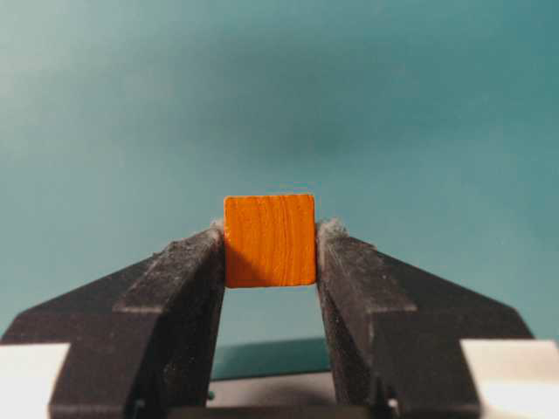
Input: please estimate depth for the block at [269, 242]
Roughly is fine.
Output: ~0.15 meters
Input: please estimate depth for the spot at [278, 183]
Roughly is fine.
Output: ~0.32 meters
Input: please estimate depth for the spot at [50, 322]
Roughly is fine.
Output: ~0.09 meters
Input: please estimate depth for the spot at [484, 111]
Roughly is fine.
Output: ~0.32 meters
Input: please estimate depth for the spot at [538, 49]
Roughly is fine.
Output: ~0.32 meters
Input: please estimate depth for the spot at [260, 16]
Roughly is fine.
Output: ~0.33 meters
